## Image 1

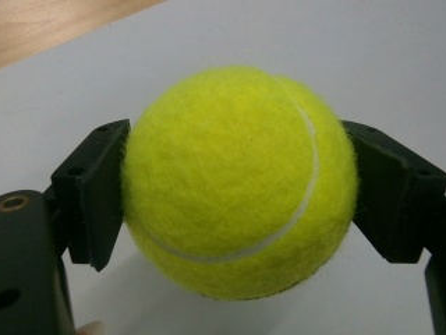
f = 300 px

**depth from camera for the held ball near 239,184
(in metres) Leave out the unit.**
0.072

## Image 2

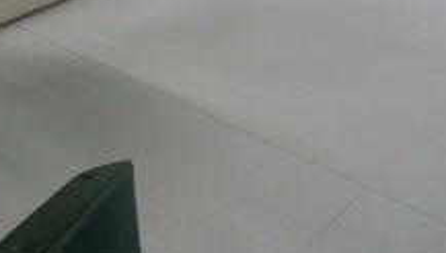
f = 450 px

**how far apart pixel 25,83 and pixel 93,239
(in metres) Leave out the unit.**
0.276

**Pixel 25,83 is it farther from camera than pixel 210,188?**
yes

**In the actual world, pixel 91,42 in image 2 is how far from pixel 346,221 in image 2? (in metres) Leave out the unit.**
0.266

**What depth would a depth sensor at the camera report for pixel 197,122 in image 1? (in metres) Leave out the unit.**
0.077

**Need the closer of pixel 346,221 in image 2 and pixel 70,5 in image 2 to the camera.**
pixel 346,221 in image 2

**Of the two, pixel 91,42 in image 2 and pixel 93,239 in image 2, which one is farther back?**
pixel 91,42 in image 2

